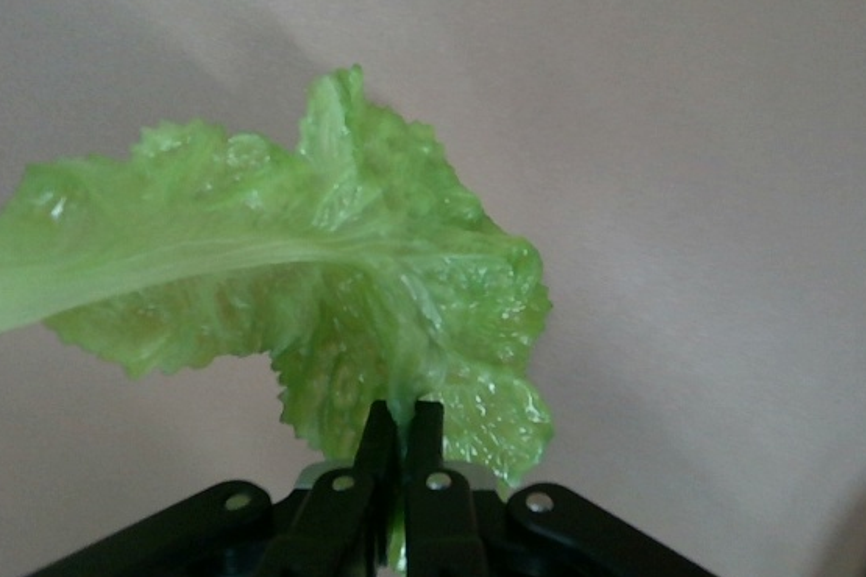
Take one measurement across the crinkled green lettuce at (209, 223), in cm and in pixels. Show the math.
True size ≈ 13.6 cm
Edge pixels: (28, 170), (543, 322)
Size in the image = √((543 - 28)² + (322 - 170)²) = 537 px
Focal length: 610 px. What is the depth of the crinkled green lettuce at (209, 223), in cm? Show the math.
Depth = focal length · true size / size in the image = 610 · 13.6 / 537 = 15.4 cm
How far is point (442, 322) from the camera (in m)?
0.162
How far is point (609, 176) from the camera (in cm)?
23.6
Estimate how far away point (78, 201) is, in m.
0.126
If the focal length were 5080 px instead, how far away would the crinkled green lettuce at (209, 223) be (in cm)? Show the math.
Depth = focal length · true size / size in the image = 5080 · 13.6 / 537 = 128.7 cm
